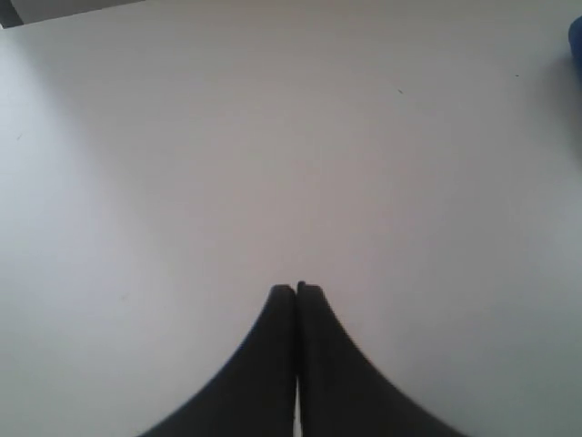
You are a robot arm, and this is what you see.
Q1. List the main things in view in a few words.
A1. Pale surface, black gripper, part of a blue object

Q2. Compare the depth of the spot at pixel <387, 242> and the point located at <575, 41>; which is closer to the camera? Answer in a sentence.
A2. I'd say the spot at pixel <387, 242>.

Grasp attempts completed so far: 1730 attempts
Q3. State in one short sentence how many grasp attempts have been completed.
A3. 1730 grasp attempts have been completed.

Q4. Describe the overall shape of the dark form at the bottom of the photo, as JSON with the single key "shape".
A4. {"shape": "triangular"}

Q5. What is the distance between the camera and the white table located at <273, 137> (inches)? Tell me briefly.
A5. Roughly 15.1 in.

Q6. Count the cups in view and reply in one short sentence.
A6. There are no cups in view.

